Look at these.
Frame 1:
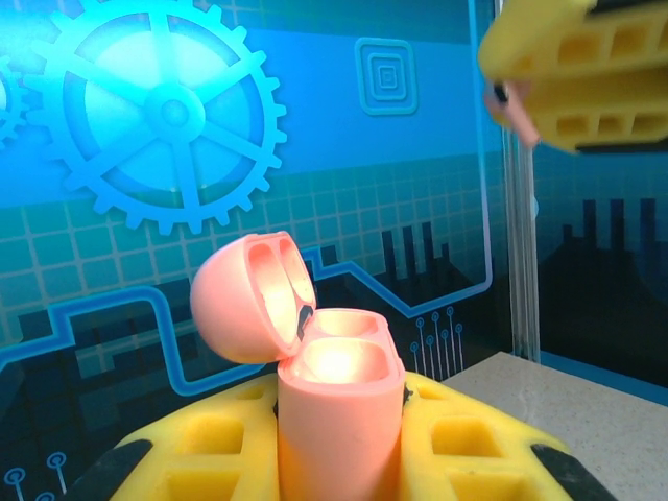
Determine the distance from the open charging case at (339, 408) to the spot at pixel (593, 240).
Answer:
around 78.3cm
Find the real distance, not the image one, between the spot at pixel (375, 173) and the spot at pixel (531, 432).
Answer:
around 59.3cm
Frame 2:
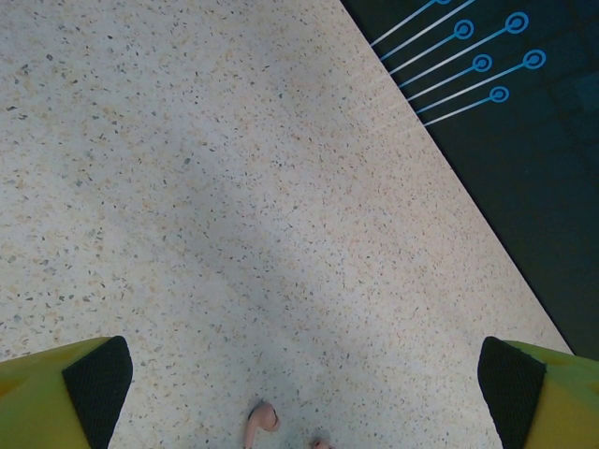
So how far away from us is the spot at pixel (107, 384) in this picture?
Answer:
around 8.4cm
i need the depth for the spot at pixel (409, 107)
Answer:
around 41.5cm
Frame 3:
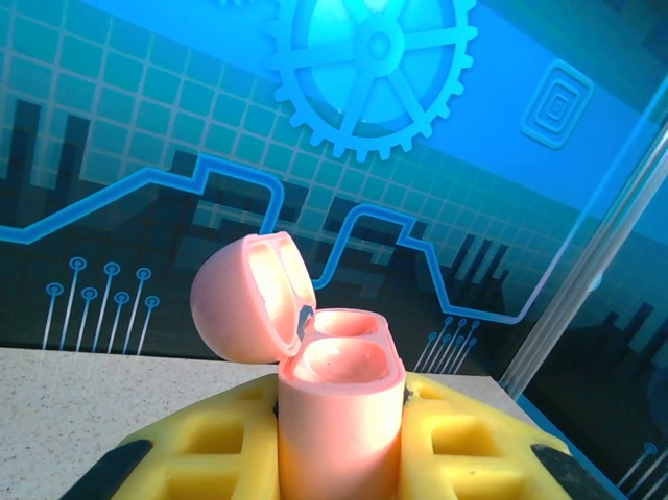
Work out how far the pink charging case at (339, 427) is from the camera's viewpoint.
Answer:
around 6.1cm
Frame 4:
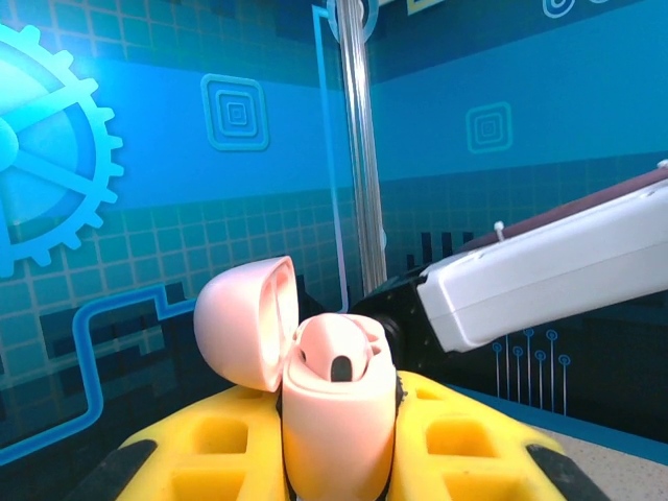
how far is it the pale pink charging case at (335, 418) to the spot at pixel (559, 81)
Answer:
around 67.5cm
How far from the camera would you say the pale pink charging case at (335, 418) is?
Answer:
around 6.7cm
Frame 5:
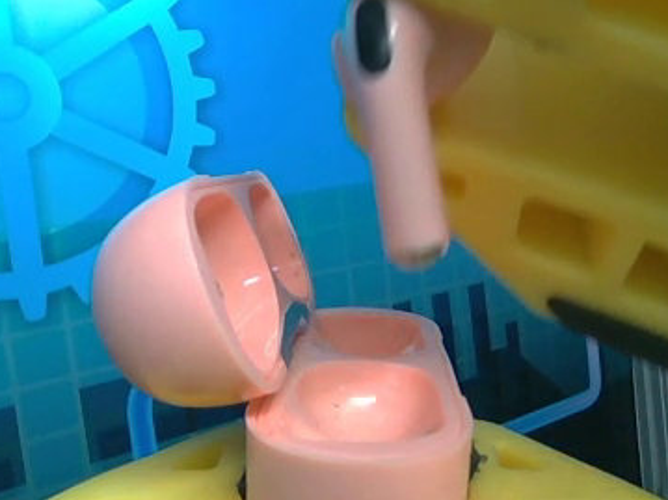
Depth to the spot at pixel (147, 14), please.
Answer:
around 51.1cm
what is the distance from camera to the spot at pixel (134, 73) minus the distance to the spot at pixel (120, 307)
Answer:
around 43.1cm
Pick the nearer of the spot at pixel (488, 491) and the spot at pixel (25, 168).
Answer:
the spot at pixel (488, 491)
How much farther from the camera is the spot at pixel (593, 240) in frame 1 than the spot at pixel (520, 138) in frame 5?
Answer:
62.5cm
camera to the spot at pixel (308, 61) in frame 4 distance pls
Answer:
around 75.1cm
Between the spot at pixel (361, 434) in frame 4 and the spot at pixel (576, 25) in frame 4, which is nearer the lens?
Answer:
the spot at pixel (361, 434) in frame 4
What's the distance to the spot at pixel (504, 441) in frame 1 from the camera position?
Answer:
around 6.4cm
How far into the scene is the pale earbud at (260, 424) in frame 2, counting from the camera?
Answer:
around 25.8cm
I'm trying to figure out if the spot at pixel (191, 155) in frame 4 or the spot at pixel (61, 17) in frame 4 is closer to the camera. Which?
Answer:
the spot at pixel (61, 17) in frame 4
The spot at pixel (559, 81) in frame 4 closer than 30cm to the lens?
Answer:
no
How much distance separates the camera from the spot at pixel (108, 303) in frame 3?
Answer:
around 51.8cm
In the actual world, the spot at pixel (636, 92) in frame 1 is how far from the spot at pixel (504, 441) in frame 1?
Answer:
around 12.9cm
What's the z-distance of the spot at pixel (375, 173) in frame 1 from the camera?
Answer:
around 63.9cm
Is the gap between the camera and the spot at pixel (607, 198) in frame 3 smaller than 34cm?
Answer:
no
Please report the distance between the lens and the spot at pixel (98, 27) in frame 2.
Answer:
around 23.5cm
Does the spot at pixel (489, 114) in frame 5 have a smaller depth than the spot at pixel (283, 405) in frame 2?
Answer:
yes
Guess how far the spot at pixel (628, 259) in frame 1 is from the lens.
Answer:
around 66.0cm
